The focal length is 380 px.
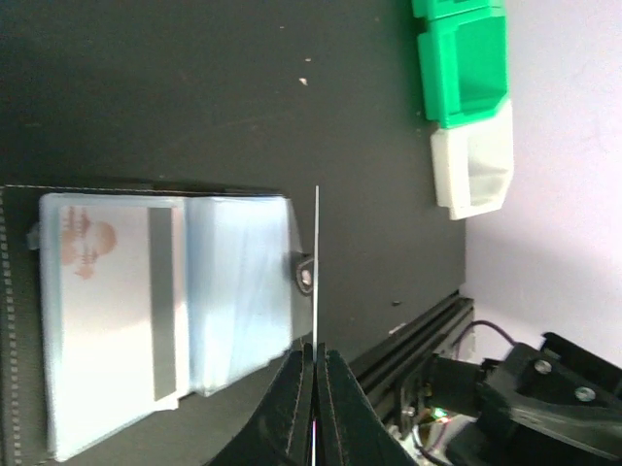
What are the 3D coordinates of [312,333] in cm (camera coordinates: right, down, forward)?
(0.0, 7.1, 27.9)

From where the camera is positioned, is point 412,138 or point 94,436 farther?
point 412,138

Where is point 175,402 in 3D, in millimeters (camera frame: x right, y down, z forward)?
(-64, 78, 177)

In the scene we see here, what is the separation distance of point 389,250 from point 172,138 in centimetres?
26.9

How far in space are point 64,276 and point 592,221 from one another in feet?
2.501

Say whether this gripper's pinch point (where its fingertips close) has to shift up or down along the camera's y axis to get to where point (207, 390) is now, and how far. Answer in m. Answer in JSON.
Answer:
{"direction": "down", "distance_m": 0.044}

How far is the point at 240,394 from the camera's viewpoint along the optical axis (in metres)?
0.222

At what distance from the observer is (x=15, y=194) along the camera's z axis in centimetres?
12.9

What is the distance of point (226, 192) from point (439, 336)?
436 mm

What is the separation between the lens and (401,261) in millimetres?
427

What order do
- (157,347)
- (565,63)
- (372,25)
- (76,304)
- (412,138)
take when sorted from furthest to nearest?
(565,63) > (412,138) > (372,25) > (157,347) > (76,304)

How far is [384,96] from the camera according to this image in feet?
1.243

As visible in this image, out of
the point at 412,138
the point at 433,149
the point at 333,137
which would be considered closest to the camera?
the point at 333,137

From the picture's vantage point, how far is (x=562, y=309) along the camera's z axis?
2.218 feet

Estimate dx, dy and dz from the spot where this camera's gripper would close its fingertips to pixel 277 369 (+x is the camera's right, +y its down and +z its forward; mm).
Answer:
(-23, 54, 154)

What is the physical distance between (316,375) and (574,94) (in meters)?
0.769

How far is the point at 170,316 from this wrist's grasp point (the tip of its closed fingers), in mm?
100

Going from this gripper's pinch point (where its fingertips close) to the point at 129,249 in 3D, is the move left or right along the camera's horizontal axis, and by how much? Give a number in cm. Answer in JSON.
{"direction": "left", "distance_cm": 7.4}

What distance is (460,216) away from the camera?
50.3 cm

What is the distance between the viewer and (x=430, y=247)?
20.11 inches

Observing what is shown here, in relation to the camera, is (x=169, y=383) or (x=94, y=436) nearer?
(x=94, y=436)

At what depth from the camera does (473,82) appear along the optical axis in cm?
56.9

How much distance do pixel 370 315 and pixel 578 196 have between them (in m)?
0.514

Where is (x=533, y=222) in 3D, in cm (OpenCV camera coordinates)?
(40.3, -2.5, 69.0)

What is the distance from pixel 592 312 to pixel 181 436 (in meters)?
0.722

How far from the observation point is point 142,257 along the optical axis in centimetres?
15.8

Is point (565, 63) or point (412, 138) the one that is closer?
point (412, 138)
